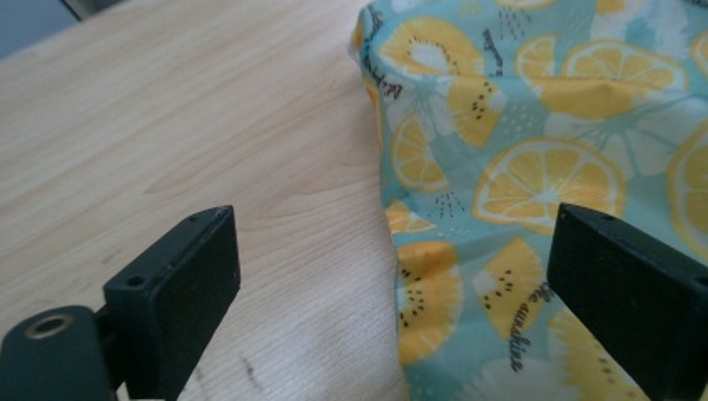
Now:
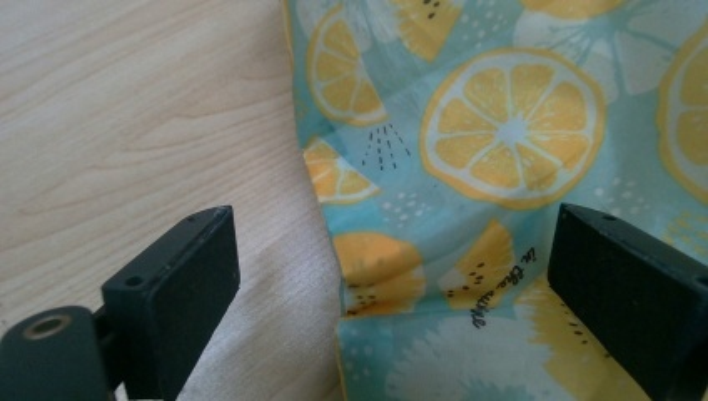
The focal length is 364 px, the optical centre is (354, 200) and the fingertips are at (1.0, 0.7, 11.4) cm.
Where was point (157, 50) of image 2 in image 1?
[283, 144]
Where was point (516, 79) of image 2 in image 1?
[550, 159]
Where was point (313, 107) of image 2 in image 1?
[394, 179]
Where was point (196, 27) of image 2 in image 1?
[309, 127]
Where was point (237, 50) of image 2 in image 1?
[339, 143]
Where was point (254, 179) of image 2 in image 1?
[351, 241]
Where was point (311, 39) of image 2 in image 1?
[395, 132]
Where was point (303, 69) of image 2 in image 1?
[388, 152]
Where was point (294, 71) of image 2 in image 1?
[382, 154]
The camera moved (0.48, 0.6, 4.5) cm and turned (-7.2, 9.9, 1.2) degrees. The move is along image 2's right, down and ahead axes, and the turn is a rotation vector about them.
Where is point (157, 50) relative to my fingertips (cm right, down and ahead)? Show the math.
Match in image 1: (283, 144)
Lens distortion: small
Without the rotation = (283, 144) rotated by (7.2, -9.9, -1.2) degrees = (210, 94)
Shift in x = 210 - 157 = 53 px
Pixels from centre = 210 - 354 = -144 px
Depth = (focal length * move right - pixels from centre * move ahead) / shift = (364 * 0.48 - (-144) * 4.5) / 53 = (174.72 - (-648)) / 53 = 822.72 / 53 = 15.5 cm
Right of the camera ≈ -8.5 cm
Down from the camera ≈ -6.5 cm
Offset = (right, down, depth) - fingertips = (-8.5, -6.5, 15.5) - (1.0, 0.7, 11.4) = (-9.5, -7.2, 4.1) cm
Between the fingers? no
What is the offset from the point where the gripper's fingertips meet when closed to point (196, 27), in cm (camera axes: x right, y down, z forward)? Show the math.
Match in image 1: (309, 127)
Lens distortion: small
Without the rotation = (309, 127) rotated by (7.2, -9.9, -1.2) degrees = (238, 76)
Shift in y = 76 - 27 = 49 px
Pixels from centre = 76 - 200 = -124 px
Depth = (focal length * move down - pixels from centre * move ahead) / shift = (364 * 0.6 - (-124) * 4.5) / 49 = (218.4 - (-558)) / 49 = 776.4 / 49 = 15.8 cm
Right of the camera = (x - centre x) * depth / focal length = (196 - 354) * 15.8 / 364 = -6.9 cm
Down from the camera = (y - centre y) * depth / focal length = (27 - 200) * 15.8 / 364 = -7.5 cm
Offset = (right, down, depth) - fingertips = (-6.9, -7.5, 15.8) - (1.0, 0.7, 11.4) = (-7.9, -8.2, 4.4) cm
Between the fingers? no
